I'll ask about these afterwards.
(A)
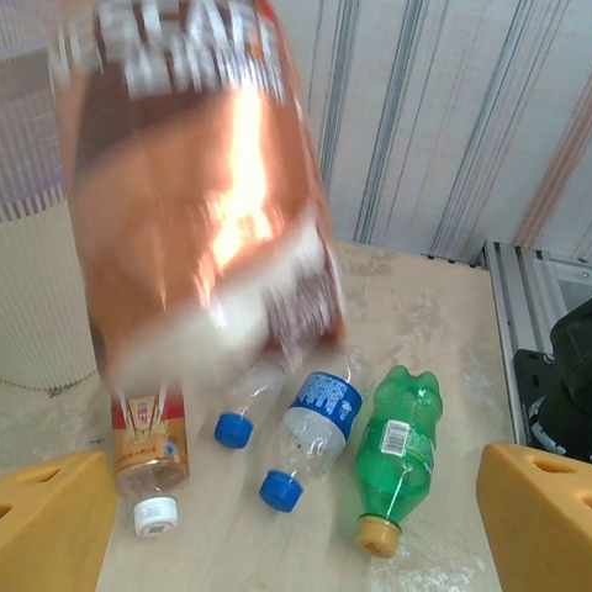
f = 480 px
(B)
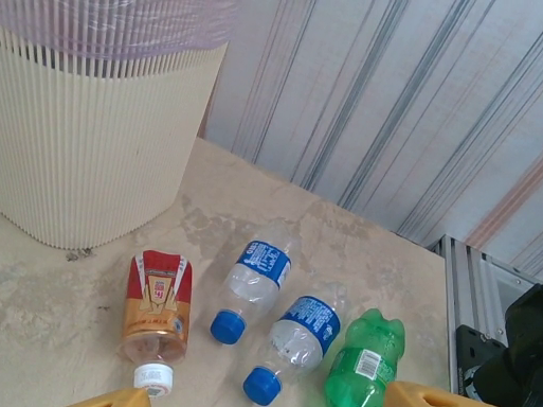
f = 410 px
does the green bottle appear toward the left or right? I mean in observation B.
right
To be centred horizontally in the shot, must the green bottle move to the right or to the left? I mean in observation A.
left
